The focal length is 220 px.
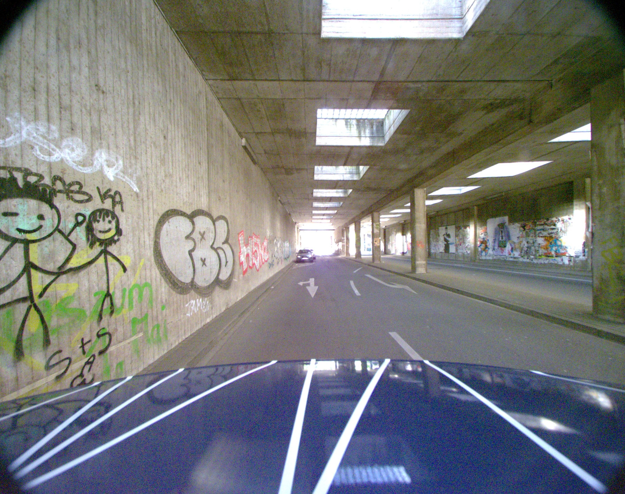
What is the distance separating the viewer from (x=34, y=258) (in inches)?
66.6

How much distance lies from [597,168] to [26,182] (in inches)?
292

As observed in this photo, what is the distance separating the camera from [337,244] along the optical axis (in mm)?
41666

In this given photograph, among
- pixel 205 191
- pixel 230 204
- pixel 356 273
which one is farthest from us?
pixel 356 273

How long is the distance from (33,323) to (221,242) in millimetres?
3641

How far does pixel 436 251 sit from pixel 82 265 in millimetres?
26425

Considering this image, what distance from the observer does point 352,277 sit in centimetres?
1139

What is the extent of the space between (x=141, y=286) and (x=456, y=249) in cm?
2337

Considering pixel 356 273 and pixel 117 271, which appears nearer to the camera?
pixel 117 271

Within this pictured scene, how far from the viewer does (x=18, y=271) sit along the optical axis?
161cm

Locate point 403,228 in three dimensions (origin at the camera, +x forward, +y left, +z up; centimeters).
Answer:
(3179, -1299, 299)

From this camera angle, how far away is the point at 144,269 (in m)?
2.81

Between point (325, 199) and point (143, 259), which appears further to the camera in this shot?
point (325, 199)

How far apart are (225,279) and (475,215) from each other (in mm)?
19779

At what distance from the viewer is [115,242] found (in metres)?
2.40

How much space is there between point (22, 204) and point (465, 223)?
23.4m

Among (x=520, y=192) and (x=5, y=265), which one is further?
(x=520, y=192)

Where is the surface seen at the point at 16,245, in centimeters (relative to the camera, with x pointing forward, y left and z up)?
(159, 215, 3)

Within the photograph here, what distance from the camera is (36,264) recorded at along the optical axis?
1711mm

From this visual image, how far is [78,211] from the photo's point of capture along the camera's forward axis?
202cm

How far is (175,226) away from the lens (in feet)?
11.3

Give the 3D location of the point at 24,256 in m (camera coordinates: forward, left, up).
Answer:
(1.64, 2.17, -0.05)

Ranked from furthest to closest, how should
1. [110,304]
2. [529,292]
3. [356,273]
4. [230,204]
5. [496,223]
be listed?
[496,223]
[356,273]
[529,292]
[230,204]
[110,304]
